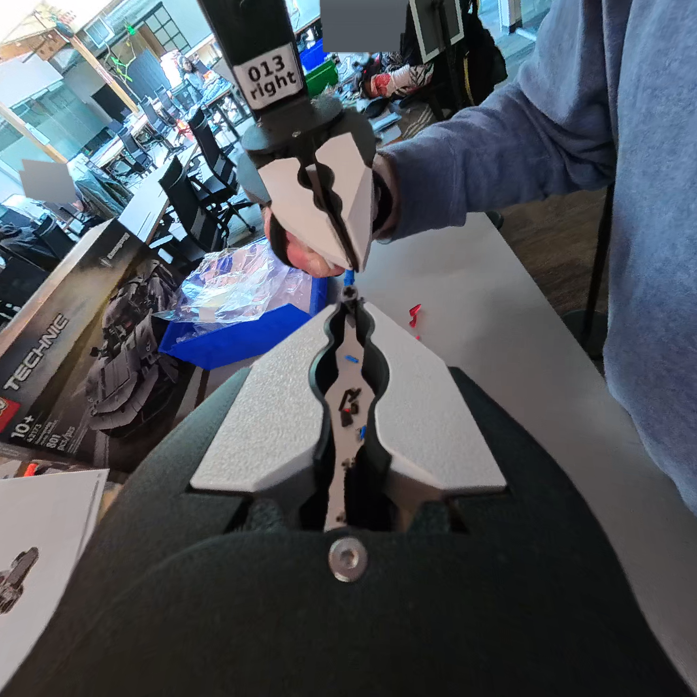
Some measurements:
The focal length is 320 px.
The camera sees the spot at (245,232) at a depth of 322.1 centimetres.
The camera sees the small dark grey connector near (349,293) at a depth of 14.4 centimetres.
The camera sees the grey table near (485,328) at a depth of 41.7 centimetres.
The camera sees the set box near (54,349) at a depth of 45.5 centimetres.
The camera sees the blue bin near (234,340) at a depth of 54.2 centimetres.
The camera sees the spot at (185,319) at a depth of 56.4 centimetres.
